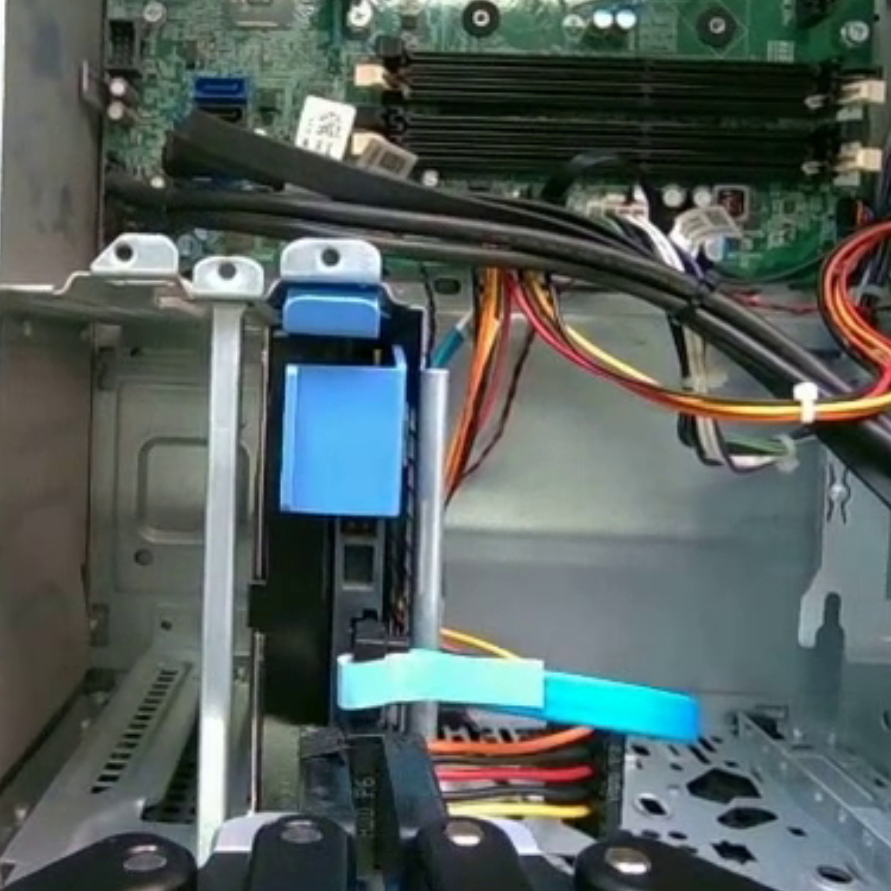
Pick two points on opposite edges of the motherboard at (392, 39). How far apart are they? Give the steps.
Actual size ≈ 24.5 cm
Opposite edges: (111, 37), (873, 44)
Apparent size = √((873 - 111)² + (44 - 37)²) = 762 px
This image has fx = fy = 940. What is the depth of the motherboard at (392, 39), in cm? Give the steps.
Depth = focal length × actual size / apparent size = 940 × 24.5 / 762 = 30.2 cm
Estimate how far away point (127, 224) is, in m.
0.294
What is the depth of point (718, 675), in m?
0.322
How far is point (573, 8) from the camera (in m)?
0.300
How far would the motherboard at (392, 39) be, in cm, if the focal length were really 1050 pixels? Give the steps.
Depth = focal length × actual size / apparent size = 1050 × 24.5 / 762 = 33.8 cm
